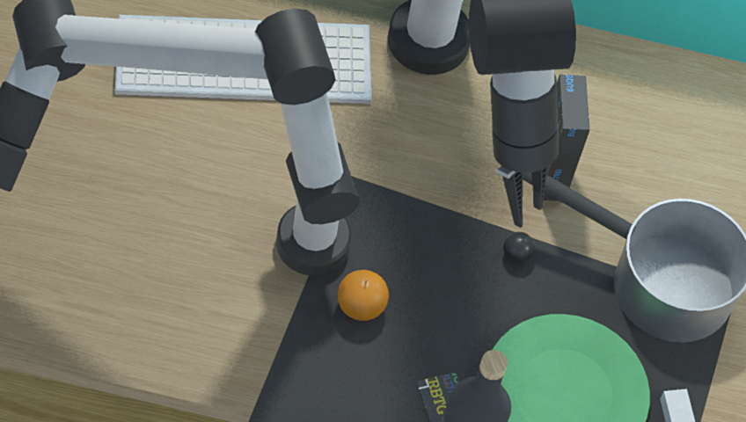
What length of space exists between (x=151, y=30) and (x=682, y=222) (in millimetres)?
810

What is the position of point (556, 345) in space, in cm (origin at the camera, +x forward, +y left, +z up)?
(266.7, -24.3, -17.9)

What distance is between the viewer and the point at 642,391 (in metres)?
2.636

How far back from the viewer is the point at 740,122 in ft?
9.486

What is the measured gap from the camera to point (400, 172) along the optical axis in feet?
9.150

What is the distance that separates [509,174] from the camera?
7.578 ft

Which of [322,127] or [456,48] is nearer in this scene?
[322,127]

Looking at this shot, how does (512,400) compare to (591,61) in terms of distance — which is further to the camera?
(591,61)

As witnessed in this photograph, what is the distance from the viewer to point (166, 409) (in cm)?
333.4

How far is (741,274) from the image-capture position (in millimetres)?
2701

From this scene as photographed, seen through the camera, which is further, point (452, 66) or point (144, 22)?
point (452, 66)

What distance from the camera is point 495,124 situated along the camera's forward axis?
2284 millimetres

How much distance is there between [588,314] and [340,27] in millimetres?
554

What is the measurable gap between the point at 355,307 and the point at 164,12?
562 millimetres

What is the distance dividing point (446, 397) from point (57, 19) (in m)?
0.696

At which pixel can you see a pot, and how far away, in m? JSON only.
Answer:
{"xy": [671, 264], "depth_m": 2.752}

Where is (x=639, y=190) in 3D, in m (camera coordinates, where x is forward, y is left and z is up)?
(2.814, -0.373, 0.029)

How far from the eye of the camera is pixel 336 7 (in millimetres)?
2924
